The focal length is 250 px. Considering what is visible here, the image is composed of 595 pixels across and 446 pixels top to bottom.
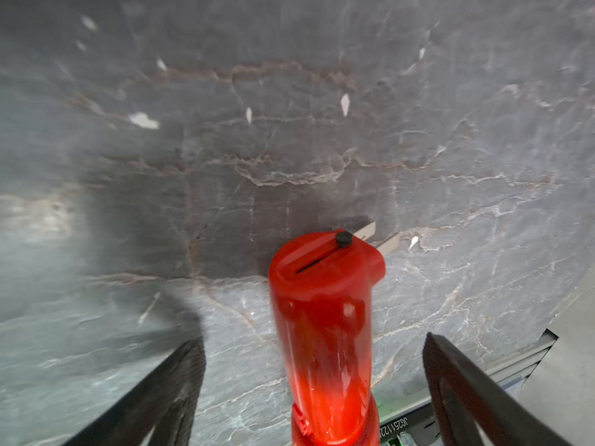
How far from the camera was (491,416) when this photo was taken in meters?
0.056

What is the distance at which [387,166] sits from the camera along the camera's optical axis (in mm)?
99

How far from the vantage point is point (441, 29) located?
81mm

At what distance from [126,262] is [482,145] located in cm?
15.2

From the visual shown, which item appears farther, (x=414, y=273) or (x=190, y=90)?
(x=414, y=273)

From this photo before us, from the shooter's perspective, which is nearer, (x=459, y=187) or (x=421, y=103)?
(x=421, y=103)

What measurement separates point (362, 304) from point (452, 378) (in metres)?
0.033

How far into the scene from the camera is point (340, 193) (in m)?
0.097

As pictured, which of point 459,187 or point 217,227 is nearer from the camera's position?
point 217,227

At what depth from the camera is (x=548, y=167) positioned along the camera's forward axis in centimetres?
14.3

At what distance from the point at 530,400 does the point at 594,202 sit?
1.181ft

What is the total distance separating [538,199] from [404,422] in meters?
0.210

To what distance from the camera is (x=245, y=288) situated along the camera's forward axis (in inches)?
3.98

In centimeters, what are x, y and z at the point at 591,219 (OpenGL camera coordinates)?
(26.6, 0.3, -20.6)

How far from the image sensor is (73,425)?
102 mm

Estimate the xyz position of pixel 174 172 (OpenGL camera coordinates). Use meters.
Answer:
(-0.035, 0.014, -0.073)

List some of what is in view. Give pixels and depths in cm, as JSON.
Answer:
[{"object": "plug", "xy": [366, 230], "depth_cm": 11.0}, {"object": "flashlight", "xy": [321, 316], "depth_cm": 7.7}]

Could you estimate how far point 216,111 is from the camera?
0.070 metres
